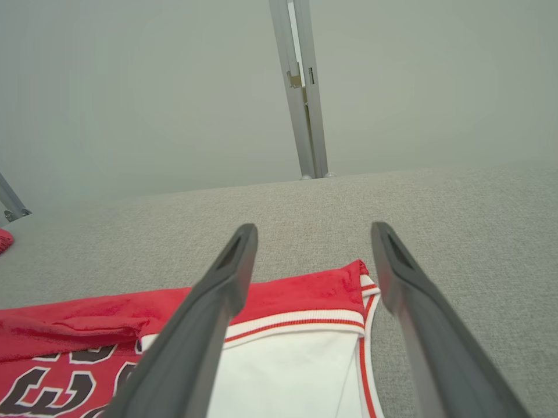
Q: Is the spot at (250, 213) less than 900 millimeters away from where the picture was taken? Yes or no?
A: yes
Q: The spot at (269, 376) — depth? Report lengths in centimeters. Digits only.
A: 18.9
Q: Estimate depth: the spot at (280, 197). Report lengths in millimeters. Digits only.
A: 422
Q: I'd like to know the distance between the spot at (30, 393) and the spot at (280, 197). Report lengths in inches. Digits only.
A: 12.6
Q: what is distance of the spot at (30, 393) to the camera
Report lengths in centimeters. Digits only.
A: 23.3
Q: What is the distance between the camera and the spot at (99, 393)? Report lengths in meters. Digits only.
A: 0.218
